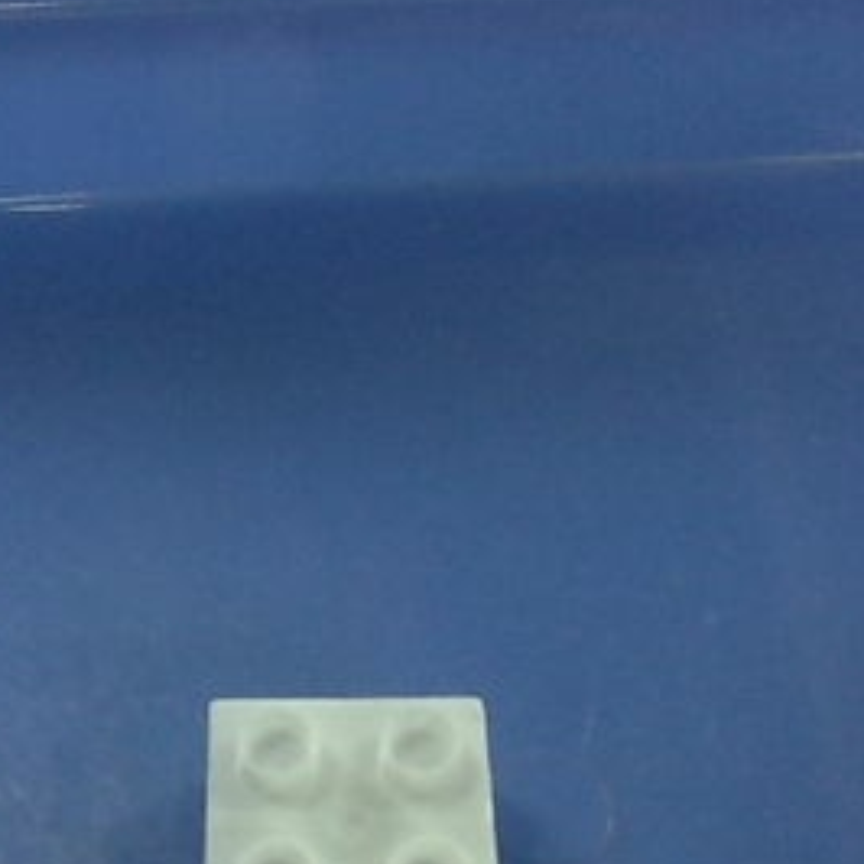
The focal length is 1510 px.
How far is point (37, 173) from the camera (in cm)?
24.7
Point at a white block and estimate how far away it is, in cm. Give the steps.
Location: (345, 807)
Edge pixels: (206, 861), (495, 853)
Size in the image = sqrt((495 - 206)**2 + (861 - 853)**2) = 289 px
Real size ~ 3.2 cm
Distance = focal length * real size / size in the image = 1510 * 3.2 / 289 = 16.7 cm
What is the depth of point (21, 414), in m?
0.23
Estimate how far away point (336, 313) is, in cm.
23.8
